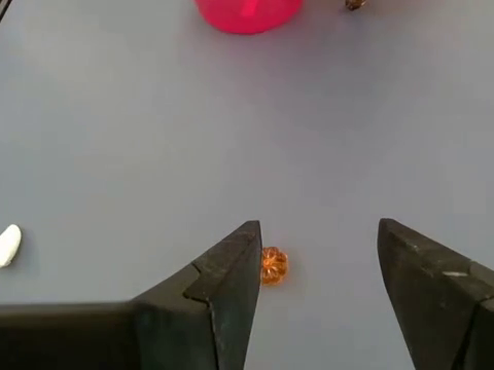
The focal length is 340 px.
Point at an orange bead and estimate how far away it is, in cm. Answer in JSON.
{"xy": [275, 258], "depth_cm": 20.1}
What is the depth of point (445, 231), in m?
0.208
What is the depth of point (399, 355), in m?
0.180
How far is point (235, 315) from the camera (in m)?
0.075
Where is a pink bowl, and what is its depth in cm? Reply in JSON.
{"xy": [237, 15], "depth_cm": 27.7}
